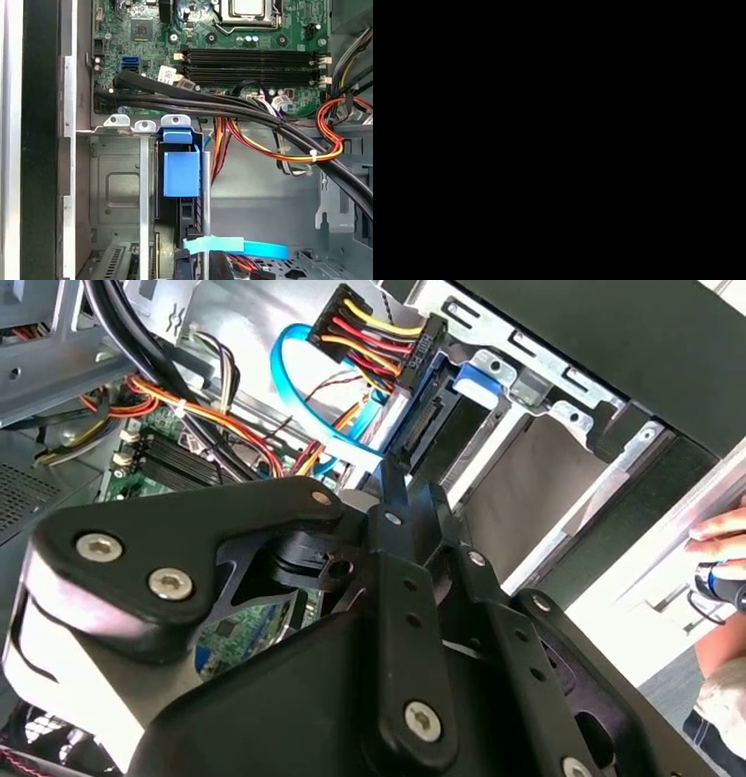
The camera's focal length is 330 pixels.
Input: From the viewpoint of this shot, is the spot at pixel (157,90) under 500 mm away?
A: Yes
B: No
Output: A: Yes
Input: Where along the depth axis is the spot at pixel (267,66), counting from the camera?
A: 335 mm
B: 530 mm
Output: A: 335 mm
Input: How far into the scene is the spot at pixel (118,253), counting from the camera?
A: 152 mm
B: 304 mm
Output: B: 304 mm
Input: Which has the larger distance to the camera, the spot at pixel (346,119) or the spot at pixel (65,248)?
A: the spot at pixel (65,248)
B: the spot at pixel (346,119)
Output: B: the spot at pixel (346,119)
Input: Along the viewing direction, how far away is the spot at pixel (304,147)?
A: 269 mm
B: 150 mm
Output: A: 269 mm
